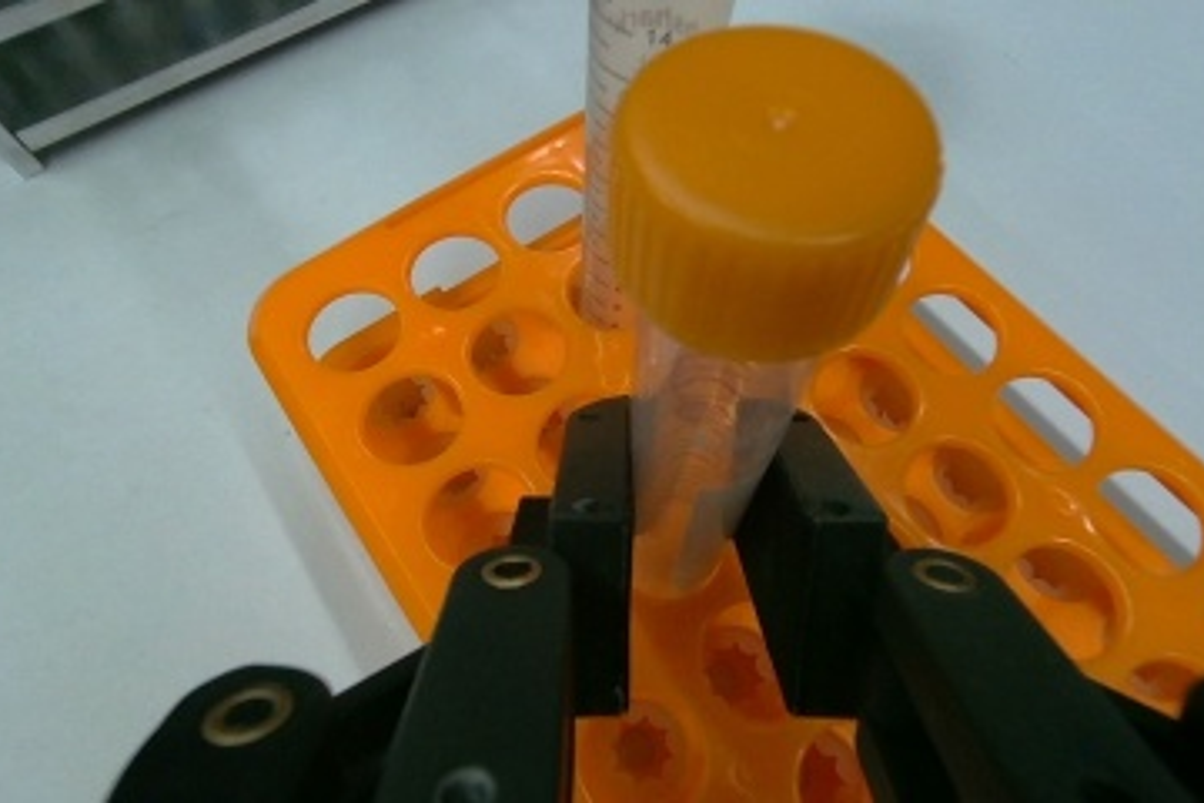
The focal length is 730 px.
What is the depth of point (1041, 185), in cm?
21.4
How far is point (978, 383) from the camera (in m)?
0.131
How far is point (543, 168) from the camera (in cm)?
15.2
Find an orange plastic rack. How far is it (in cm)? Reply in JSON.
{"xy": [1021, 473], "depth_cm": 12.4}
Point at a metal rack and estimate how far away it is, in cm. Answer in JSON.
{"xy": [41, 65], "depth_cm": 20.1}
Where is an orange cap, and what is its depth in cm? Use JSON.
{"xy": [777, 148], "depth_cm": 4.4}
